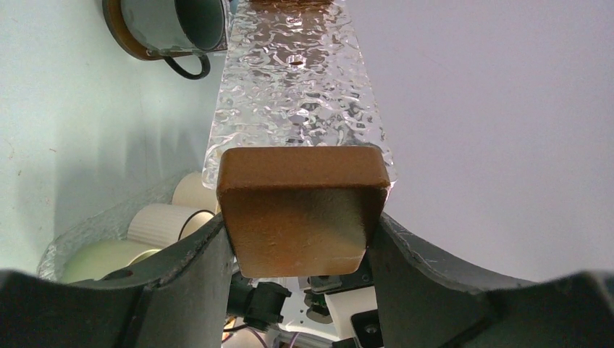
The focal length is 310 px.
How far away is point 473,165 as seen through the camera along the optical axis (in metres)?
0.75

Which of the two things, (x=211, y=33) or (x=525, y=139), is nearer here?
(x=211, y=33)

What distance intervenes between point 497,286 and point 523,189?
818mm

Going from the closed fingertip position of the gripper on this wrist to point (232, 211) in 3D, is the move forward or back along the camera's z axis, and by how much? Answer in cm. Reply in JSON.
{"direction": "back", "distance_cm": 3.9}

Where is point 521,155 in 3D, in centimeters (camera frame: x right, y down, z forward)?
(49.2, -4.4, 71.6)

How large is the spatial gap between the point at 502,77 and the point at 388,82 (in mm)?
260

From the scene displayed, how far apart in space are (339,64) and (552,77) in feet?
2.46

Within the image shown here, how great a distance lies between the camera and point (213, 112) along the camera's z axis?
57.5cm

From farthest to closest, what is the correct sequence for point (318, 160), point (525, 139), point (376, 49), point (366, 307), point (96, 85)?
point (376, 49)
point (525, 139)
point (96, 85)
point (366, 307)
point (318, 160)

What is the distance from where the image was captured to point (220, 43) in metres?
0.41

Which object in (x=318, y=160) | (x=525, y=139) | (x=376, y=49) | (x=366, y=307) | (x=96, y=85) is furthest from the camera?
(x=376, y=49)

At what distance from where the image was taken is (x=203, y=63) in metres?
0.39

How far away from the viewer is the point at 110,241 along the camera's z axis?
38.4 cm

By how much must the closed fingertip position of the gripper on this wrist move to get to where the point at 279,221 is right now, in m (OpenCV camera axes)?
(-0.010, -0.001, -0.031)

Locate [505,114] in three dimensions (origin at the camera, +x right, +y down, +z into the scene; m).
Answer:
(0.458, -0.140, 0.722)

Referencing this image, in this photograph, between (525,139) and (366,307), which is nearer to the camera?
(366,307)

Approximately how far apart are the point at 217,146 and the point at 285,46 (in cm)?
8.4

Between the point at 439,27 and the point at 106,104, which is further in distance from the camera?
the point at 439,27

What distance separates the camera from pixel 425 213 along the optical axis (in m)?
0.80

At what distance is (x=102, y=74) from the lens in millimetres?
377

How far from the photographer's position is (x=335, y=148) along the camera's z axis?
11.3 centimetres

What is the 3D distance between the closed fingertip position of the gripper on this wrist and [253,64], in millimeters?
85

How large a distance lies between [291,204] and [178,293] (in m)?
0.05

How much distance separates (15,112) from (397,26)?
0.78 meters

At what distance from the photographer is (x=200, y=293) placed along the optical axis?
85mm

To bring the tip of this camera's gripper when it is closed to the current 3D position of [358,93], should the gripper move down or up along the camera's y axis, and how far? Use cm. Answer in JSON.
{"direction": "up", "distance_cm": 5.9}

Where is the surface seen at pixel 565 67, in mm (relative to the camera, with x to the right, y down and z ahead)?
(560, -235, 675)
